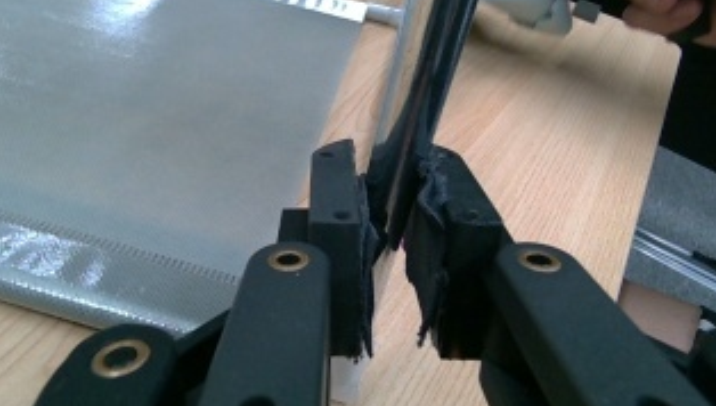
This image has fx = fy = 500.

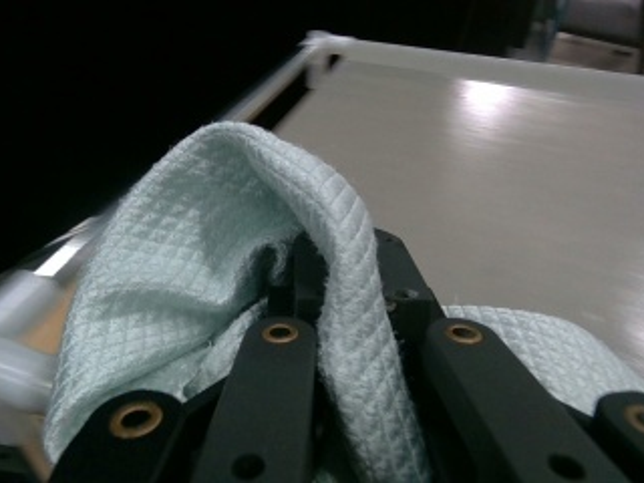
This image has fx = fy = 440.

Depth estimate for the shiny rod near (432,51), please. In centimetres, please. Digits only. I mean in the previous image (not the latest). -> 8.2
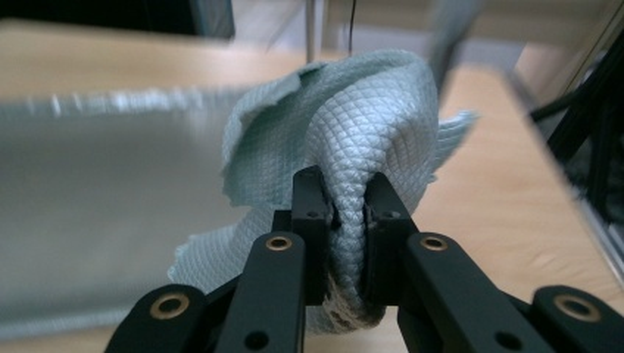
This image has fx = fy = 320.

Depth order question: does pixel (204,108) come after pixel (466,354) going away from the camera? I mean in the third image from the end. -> yes
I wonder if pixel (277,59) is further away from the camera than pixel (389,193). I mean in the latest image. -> yes
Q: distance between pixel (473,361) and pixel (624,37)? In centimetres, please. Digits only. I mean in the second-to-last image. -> 365.1
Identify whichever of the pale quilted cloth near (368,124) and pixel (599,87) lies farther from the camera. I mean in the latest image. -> pixel (599,87)
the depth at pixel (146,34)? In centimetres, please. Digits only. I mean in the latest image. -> 138.8
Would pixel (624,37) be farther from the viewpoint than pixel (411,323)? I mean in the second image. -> yes
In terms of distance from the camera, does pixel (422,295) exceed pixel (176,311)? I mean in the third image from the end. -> no
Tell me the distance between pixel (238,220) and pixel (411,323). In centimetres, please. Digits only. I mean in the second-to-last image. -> 5.9
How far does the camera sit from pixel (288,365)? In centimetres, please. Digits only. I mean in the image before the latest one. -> 6.6
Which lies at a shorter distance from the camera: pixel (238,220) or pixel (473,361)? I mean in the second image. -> pixel (473,361)
